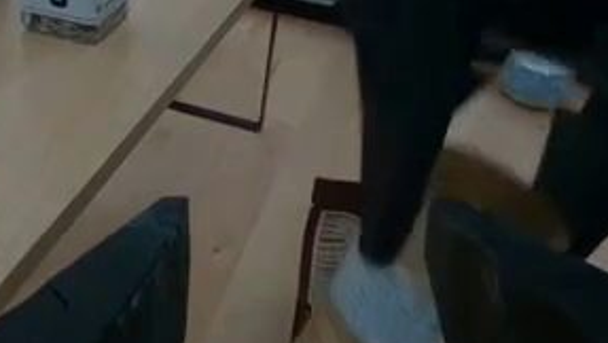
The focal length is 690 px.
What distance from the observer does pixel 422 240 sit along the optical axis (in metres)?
0.231

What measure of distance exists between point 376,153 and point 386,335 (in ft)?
0.210

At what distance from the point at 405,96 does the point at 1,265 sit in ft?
0.438

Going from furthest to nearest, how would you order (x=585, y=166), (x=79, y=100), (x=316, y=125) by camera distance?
1. (x=316, y=125)
2. (x=79, y=100)
3. (x=585, y=166)

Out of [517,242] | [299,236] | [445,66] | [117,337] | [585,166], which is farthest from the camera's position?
[299,236]

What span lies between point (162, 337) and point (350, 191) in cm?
21.5

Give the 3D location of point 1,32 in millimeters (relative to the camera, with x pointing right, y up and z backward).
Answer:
(-147, 67, -316)

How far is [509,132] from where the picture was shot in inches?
23.60

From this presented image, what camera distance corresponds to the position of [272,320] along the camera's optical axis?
1.309 feet

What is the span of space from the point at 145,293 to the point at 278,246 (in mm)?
372

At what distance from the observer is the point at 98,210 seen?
1.457 ft

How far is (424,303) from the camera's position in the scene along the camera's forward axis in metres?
0.234

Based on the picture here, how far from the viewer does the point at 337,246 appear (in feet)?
1.000

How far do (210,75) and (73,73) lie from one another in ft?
1.002

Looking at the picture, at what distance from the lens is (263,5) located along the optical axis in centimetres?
71.8

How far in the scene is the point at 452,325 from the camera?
99 mm

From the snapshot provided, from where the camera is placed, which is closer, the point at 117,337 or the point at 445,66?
the point at 117,337

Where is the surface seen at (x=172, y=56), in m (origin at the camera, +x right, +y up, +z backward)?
(-0.063, 0.055, -0.323)

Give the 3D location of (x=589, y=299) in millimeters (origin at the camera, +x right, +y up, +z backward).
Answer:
(30, -13, -75)

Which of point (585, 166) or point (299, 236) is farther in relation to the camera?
point (299, 236)

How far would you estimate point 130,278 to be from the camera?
7.7 centimetres

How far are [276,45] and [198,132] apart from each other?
0.170 m
